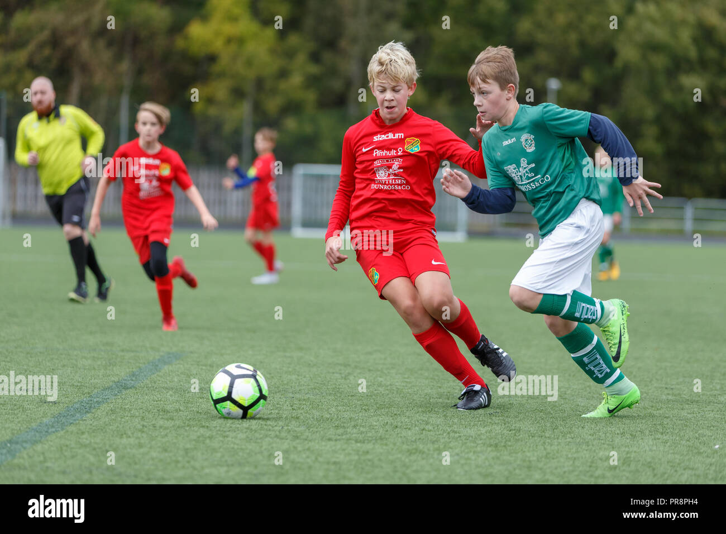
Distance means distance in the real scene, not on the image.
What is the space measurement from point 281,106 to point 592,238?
61691 millimetres

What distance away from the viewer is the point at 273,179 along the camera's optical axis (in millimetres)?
25453

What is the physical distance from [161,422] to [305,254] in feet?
87.3

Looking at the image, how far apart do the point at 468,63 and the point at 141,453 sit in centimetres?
6990

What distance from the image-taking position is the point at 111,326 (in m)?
15.3

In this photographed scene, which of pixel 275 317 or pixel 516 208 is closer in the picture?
pixel 275 317

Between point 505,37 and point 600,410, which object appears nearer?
point 600,410

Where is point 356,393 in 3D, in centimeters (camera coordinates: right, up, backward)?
(-4, -72, -1032)

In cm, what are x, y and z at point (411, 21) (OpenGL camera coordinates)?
(207, 1054, -7825)

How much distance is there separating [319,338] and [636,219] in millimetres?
44147

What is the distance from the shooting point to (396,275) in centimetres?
958

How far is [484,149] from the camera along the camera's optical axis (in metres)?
9.48

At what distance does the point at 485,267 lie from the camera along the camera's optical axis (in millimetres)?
30953

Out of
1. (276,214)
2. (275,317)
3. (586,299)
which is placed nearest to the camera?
(586,299)

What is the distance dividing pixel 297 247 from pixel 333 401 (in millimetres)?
30182

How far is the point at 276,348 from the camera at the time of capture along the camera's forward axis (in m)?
13.6

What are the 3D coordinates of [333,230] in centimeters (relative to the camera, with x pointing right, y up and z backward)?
(-16, 20, -996)

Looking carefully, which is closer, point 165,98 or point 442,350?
point 442,350

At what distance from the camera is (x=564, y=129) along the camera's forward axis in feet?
29.4

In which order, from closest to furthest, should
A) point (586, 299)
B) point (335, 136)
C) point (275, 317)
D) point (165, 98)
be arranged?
point (586, 299), point (275, 317), point (335, 136), point (165, 98)

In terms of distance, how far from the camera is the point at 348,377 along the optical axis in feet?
37.3

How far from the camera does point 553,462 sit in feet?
24.4

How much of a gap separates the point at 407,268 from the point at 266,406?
1.06 m
